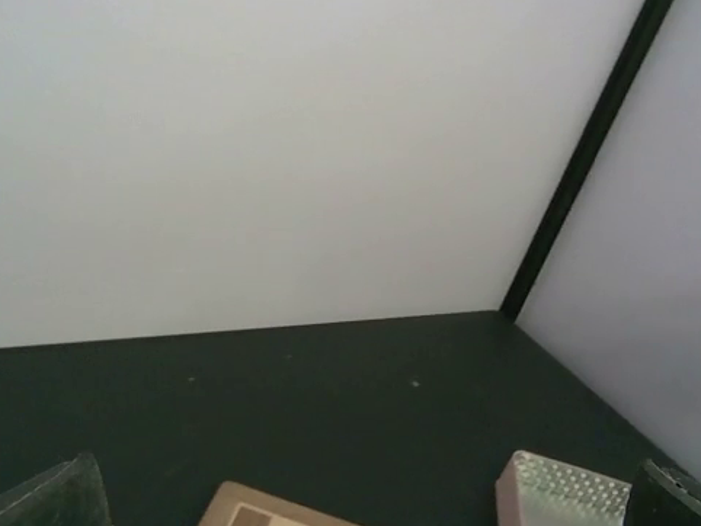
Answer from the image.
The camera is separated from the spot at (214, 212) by 27.6in.
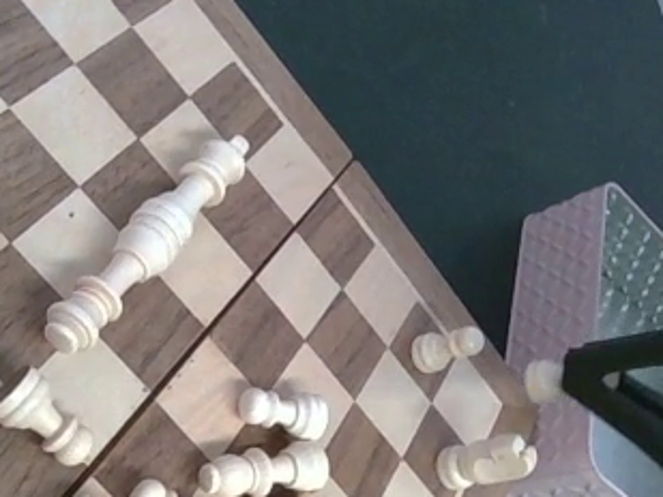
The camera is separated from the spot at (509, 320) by 17.0in.
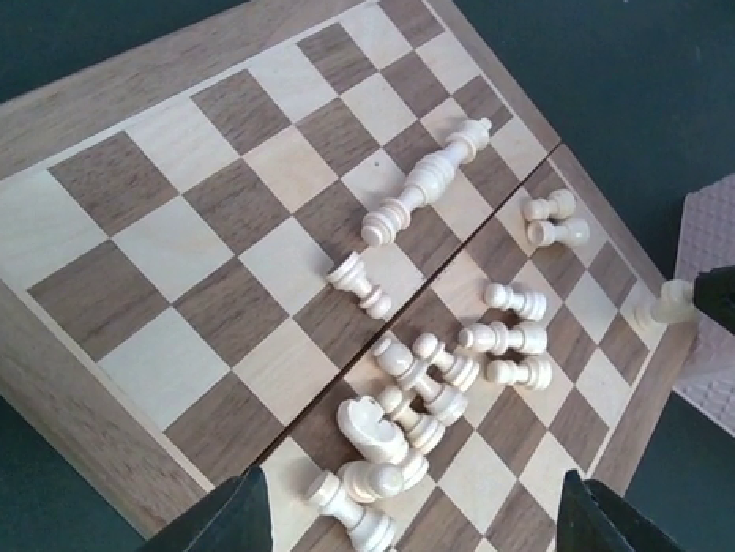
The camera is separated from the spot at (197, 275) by 8.8in.
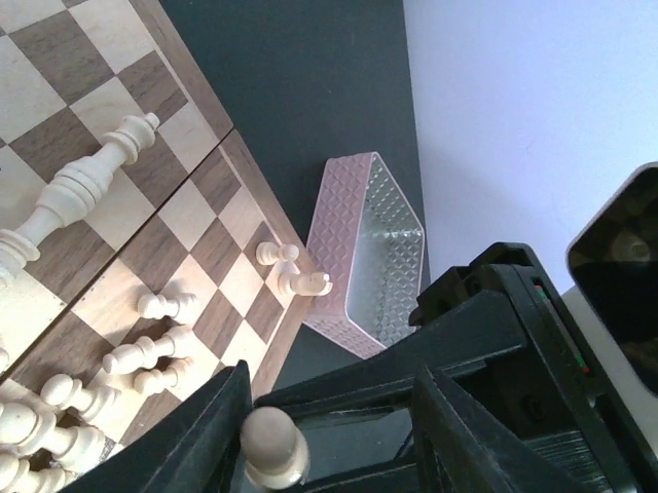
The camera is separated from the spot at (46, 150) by 6.3in.
